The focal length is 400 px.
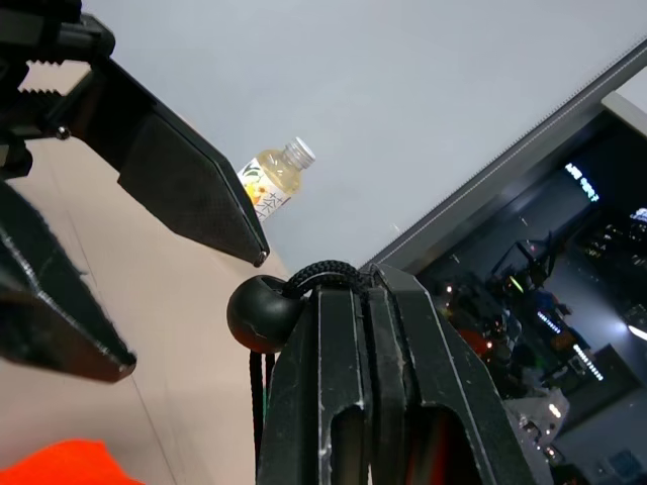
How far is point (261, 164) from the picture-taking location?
0.509 m

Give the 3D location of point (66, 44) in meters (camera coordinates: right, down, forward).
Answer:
(-0.073, -0.057, 0.115)

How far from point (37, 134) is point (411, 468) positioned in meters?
0.140

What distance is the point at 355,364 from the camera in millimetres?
64

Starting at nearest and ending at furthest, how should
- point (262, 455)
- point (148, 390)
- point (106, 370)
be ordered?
1. point (262, 455)
2. point (106, 370)
3. point (148, 390)

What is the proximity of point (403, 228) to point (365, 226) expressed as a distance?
0.253 feet

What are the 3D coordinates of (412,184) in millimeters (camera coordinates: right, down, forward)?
(184, -111, 771)

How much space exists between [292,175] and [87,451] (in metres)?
0.376

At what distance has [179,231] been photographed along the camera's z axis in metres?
0.125

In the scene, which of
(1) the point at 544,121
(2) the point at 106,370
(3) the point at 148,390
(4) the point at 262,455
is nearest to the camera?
(4) the point at 262,455

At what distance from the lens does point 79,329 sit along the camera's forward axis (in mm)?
70

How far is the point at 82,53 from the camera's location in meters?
0.122

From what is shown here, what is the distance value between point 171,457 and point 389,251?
0.576 meters

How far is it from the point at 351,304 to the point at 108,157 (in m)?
0.099

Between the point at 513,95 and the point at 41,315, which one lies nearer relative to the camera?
the point at 41,315

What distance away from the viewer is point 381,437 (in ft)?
0.200

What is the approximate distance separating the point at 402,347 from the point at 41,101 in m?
0.130

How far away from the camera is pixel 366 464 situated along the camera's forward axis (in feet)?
0.197

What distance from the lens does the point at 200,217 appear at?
0.119 meters

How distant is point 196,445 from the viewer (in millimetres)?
281

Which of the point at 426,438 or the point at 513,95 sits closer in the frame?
the point at 426,438

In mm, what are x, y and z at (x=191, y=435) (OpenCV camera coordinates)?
(-91, 140, 284)

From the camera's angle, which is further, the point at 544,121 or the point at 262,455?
the point at 544,121
